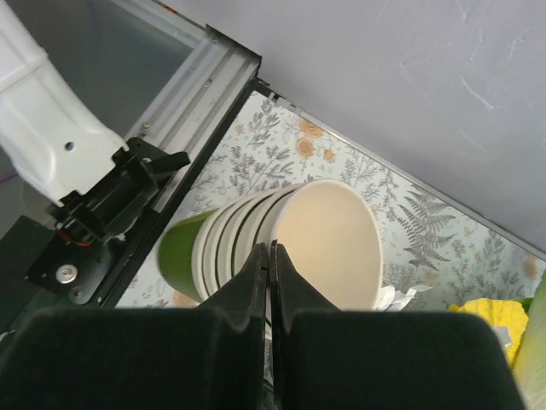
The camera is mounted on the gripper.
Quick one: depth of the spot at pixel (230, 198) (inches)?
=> roughly 17.0 inches
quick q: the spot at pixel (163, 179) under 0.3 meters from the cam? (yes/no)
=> no
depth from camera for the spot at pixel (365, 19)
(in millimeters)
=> roughly 386 millimeters
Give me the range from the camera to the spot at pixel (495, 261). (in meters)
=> roughly 0.513 meters
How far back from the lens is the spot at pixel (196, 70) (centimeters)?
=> roughly 48.0 centimeters
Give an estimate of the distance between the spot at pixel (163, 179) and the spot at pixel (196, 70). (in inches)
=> roughly 7.0 inches
